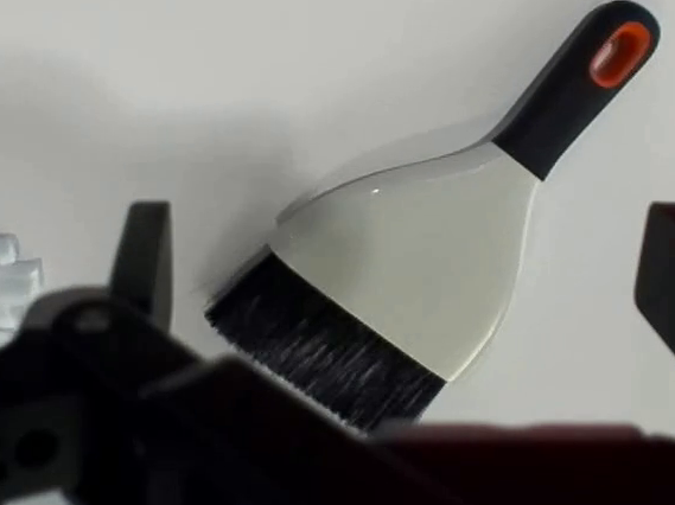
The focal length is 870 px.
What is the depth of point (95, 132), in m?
0.49
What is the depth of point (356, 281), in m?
0.48
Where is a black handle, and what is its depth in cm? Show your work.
Pixel: (604, 52)
Edge pixels: (513, 157), (643, 7)
Size in the image = sqrt((643 - 513)^2 + (157 - 7)^2) = 198 px
True size ≈ 9.9 cm
Depth = focal length * true size / size in the image = 870 * 9.9 / 198 = 43.5 cm
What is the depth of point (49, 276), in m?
0.52
